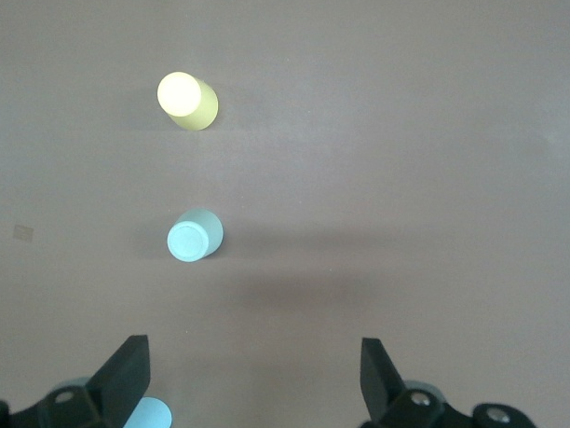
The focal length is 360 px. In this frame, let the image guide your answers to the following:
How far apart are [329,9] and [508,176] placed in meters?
0.38

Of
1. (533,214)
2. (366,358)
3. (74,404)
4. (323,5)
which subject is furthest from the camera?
(533,214)

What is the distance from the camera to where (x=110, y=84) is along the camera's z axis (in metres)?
0.54

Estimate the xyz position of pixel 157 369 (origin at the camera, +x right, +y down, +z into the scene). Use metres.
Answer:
(-0.212, 0.260, 0.596)

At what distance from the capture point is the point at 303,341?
1.947 feet

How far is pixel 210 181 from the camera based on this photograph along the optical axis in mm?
562

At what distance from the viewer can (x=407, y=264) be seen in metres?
0.58

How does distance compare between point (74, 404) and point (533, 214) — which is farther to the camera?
point (533, 214)

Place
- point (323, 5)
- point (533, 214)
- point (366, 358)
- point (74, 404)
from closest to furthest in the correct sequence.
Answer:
point (74, 404), point (366, 358), point (323, 5), point (533, 214)

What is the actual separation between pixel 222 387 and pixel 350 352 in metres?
0.22

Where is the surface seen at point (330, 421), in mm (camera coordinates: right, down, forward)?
(77, 355, 611)

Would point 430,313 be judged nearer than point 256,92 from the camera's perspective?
No

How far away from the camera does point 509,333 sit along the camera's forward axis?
0.60 metres

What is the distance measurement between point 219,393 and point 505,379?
48.4 cm

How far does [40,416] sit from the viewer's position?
3.91 inches

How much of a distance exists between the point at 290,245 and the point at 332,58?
0.29 meters

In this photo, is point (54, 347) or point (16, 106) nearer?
point (16, 106)

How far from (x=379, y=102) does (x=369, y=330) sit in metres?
0.36

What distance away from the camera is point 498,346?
59.8cm

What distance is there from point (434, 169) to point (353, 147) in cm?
13.2

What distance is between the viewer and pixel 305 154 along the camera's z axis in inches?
21.99

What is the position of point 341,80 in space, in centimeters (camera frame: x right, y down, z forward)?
(8.5, -20.2, 54.6)

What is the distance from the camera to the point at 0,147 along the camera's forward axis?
0.55 meters
